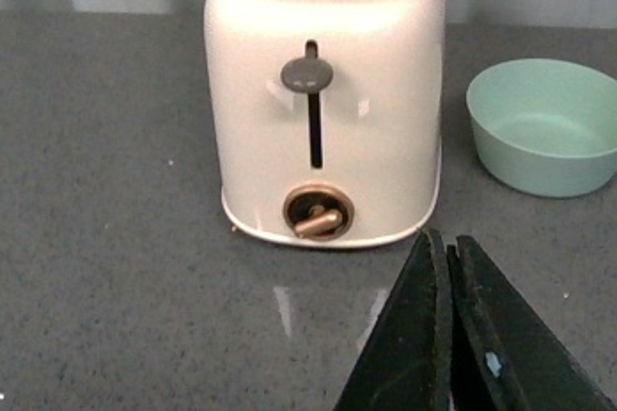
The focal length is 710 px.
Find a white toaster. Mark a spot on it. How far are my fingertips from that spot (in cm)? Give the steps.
Where the fingertips would meet: pixel (439, 260), depth ≈ 10.2 cm
White toaster: pixel (325, 57), depth ≈ 34.1 cm
Ahead = object depth − fingertip depth = 34.1 − 10.2 = 23.9 cm
Right of the fingertips ≈ -3.4 cm
Down from the fingertips ≈ -4.7 cm
Total distance = √(ahead² + right² + down²) = √(23.9² + (-3.4)² + (-4.7)²) = 24.6 cm
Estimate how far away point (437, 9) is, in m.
0.368
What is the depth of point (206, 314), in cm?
38.5
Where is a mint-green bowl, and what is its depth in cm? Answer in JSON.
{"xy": [557, 126], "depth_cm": 53.6}
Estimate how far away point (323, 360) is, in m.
0.361
